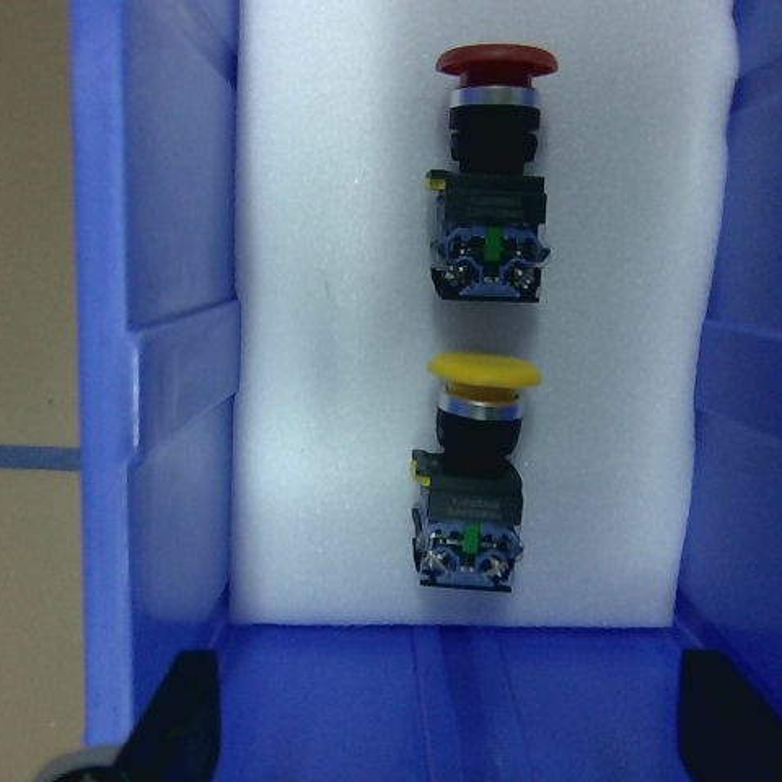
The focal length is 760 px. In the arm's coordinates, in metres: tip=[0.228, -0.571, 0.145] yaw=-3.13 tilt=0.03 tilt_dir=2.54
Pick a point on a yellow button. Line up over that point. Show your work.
Yellow button: at (478, 473)
Going straight down, the gripper lands at: (428, 528)
Gap right in the picture ≈ 0.017 m
Gap up in the picture ≈ 0.018 m
Picture right, in the arm's axes = (cos(yaw), sin(yaw)) = (cos(-3.13), sin(-3.13)) = (-1.000, -0.012)
Picture up, in the arm's axes = (-sin(yaw), cos(yaw)) = (0.012, -1.000)
Move = gap right · picture right + gap up · picture up = 0.017 · (-1.000, -0.012) + 0.018 · (0.012, -1.000) = (-0.017, -0.018) m
New position = tip + move = (0.228, -0.571) + (-0.017, -0.018) = (0.211, -0.589) m
Length of the move = √((-0.017)² + (-0.018)²) = 0.025 m
Already lined up (within 0.02 m)? 0.025 ≥ 0.02, so no
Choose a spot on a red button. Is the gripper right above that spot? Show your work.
Red button: at (491, 180)
Going straight down, the gripper lands at: (428, 528)
Gap right in the picture ≈ 0.021 m
Gap up in the picture ≈ 0.112 m
Picture right, in the arm's axes = (cos(yaw), sin(yaw)) = (cos(-3.13), sin(-3.13)) = (-1.000, -0.012)
Picture up, in the arm's axes = (-sin(yaw), cos(yaw)) = (0.012, -1.000)
Move = gap right · picture right + gap up · picture up = 0.021 · (-1.000, -0.012) + 0.112 · (0.012, -1.000) = (-0.020, -0.112) m
New position = tip + move = (0.228, -0.571) + (-0.020, -0.112) = (0.208, -0.683) m
Length of the move = √((-0.020)² + (-0.112)²) = 0.114 m
Lined up (within 0.02 m)? 0.114 ≥ 0.02, so no
